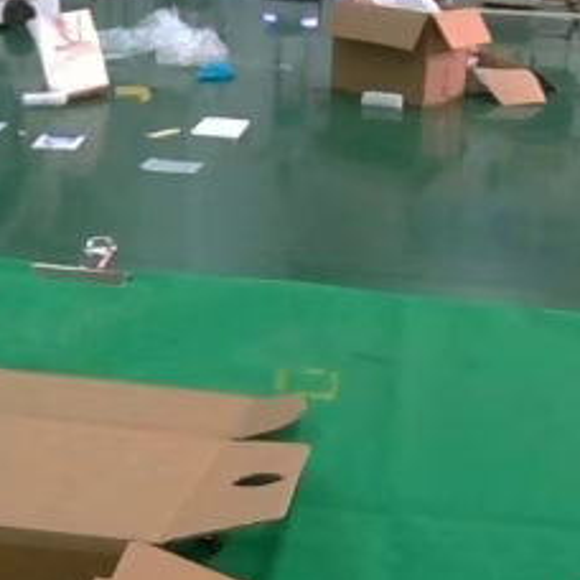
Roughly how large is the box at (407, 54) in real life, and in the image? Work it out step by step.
Actual span ≈ 56.0 cm
Opposite edges: (334, 49), (468, 59)
Apparent span = √((468 - 334)² + (59 - 49)²) = 134 px
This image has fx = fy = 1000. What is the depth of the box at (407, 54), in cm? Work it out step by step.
Distance from the camera = focal length · actual span / apparent span = 1000 · 56.0 / 134 = 417.9 cm
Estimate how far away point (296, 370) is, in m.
0.65
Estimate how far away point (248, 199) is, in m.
3.07
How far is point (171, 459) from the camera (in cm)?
50.8
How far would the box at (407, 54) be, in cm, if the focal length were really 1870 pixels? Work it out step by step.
Distance from the camera = focal length · actual span / apparent span = 1870 · 56.0 / 134 = 781.5 cm
